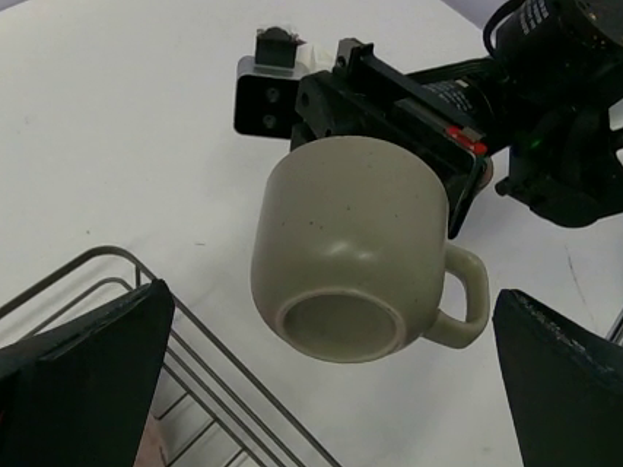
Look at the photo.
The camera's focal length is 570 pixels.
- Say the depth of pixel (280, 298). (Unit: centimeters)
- 17.0 cm or so.
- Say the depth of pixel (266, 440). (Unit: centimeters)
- 45.4 cm or so.
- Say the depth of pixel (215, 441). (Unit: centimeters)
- 44.8 cm or so.
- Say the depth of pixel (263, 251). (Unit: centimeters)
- 18.0 cm or so.
